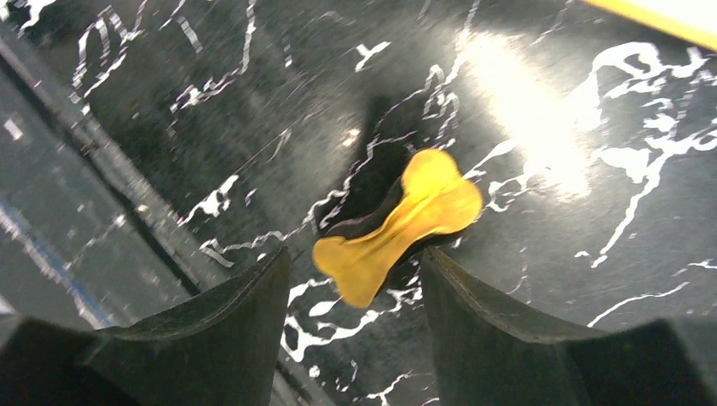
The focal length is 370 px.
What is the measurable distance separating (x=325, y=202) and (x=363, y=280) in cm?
4.1

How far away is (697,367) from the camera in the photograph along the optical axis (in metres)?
0.032

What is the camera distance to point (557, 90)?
14.4 centimetres

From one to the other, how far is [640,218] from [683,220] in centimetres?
1.6

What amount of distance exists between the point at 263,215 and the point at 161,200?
0.192ft

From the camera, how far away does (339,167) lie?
0.170 meters

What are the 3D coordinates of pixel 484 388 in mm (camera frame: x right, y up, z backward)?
(26, -37, -75)

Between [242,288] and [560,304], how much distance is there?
146 millimetres

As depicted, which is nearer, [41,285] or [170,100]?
[170,100]

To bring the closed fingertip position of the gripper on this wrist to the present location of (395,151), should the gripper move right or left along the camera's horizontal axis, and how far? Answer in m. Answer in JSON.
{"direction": "right", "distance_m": 0.024}

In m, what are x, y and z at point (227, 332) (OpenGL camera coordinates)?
(-0.029, -0.027, -0.079)

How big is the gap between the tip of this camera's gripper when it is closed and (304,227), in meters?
0.039

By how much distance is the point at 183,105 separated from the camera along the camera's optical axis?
17.6cm

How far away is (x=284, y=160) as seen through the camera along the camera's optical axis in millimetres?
174

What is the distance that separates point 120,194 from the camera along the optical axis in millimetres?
198

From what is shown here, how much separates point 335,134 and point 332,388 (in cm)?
14.4

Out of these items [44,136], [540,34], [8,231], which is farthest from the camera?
[8,231]

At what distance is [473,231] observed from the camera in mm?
167

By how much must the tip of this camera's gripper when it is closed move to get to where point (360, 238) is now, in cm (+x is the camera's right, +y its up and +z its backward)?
(0.8, 0.4, -1.5)

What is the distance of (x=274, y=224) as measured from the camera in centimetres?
18.5

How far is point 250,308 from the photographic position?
94 mm

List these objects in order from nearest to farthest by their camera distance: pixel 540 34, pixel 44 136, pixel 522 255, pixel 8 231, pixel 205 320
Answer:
pixel 205 320
pixel 540 34
pixel 522 255
pixel 44 136
pixel 8 231

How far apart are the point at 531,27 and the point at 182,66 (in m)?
0.152

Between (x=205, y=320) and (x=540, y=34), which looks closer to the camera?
(x=205, y=320)

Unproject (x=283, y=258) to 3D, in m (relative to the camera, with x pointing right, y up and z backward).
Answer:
(-0.028, -0.019, -0.135)

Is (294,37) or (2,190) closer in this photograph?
(294,37)

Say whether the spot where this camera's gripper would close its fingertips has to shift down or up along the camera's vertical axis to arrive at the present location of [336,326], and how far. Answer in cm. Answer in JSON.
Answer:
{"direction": "down", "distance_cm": 4.7}
